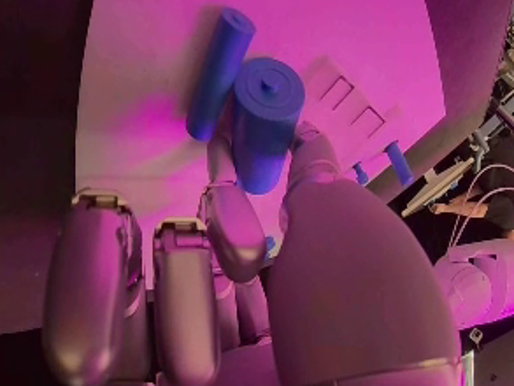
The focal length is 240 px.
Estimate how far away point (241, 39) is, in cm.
8.2
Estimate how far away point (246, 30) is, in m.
0.08
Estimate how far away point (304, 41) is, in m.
0.11
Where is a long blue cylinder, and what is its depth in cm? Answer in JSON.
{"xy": [234, 30], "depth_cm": 7.8}
